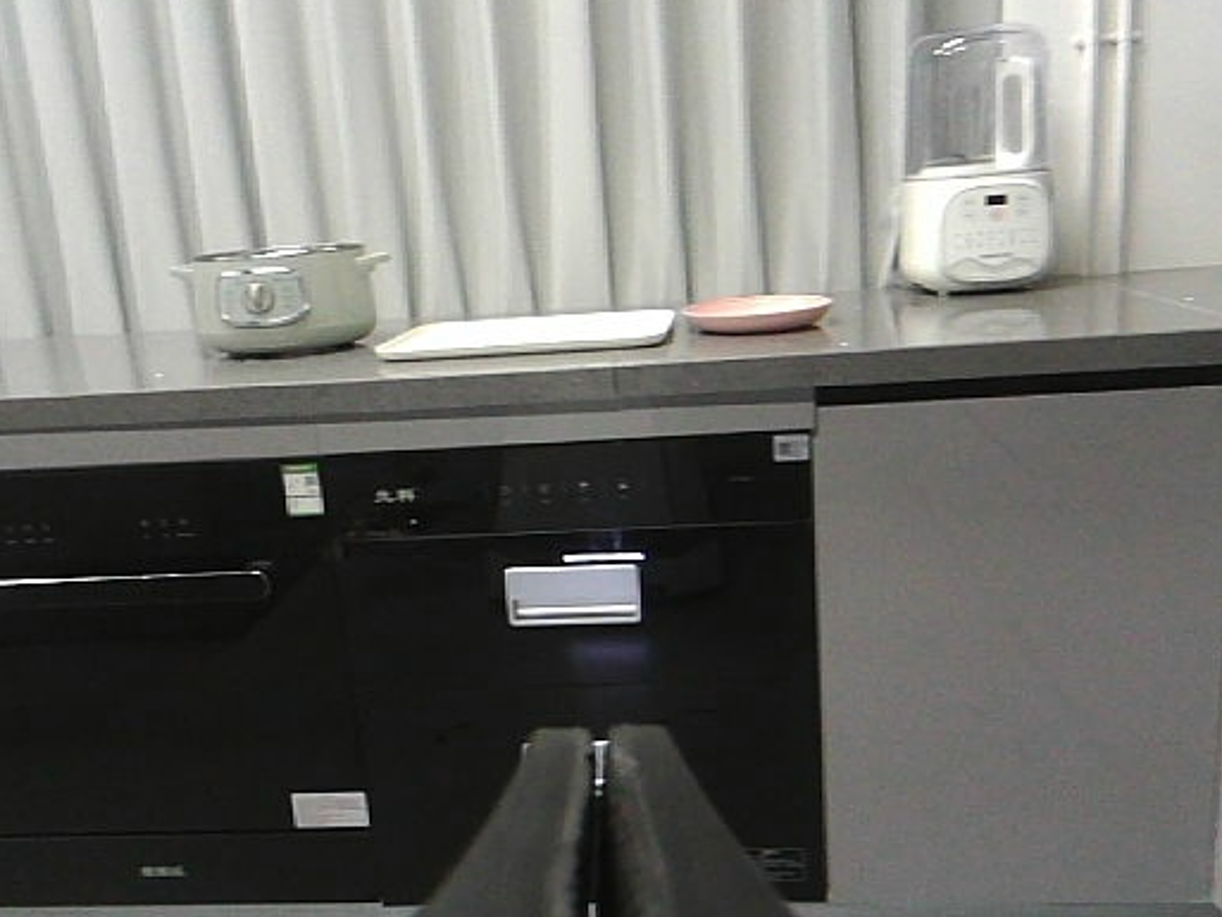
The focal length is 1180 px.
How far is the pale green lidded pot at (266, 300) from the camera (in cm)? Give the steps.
True size: about 25.1 cm
Edge pixels: (193, 305), (374, 294)
Size in pixels = sqrt((374 - 193)^2 + (305 - 294)^2) = 181 px
Distance from the camera = focal length * true size / size in pixels = 1180 * 25.1 / 181 = 163.6 cm
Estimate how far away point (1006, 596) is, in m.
1.36
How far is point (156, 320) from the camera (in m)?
2.08
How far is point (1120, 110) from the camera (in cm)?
169.8
